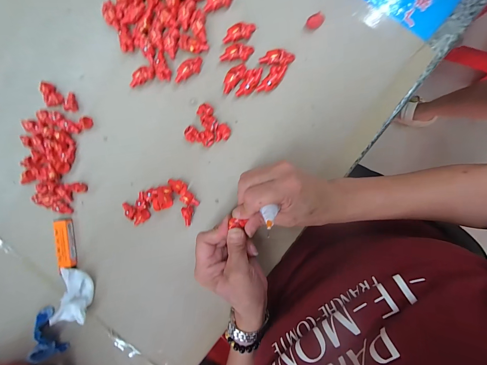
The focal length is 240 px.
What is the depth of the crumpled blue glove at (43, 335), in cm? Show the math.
Edge pixels: (47, 305), (47, 358)
Real span: about 7.9 cm
Apparent span = 358 - 305 = 53 px
Distance from the camera = focal length * real span / apparent span = 240 * 7.9 / 53 = 35.8 cm
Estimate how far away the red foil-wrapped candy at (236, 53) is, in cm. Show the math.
Edge pixels: (223, 52), (253, 52)
Real span: about 3.7 cm
Apparent span = 253 - 223 = 30 px
Distance from the camera = focal length * real span / apparent span = 240 * 3.7 / 30 = 29.6 cm
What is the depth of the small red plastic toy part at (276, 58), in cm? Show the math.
Edge pixels: (259, 59), (294, 58)
Real span: about 4.4 cm
Apparent span = sqrt((294 - 259)^2 + (59 - 58)^2) = 35 px
Distance from the camera = focal length * real span / apparent span = 240 * 4.4 / 35 = 30.2 cm
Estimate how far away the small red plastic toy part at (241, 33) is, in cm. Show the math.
Edge pixels: (226, 34), (256, 28)
Real span: about 3.7 cm
Apparent span = sqrt((256 - 226)^2 + (34 - 28)^2) = 31 px
Distance from the camera = focal length * real span / apparent span = 240 * 3.7 / 31 = 28.6 cm
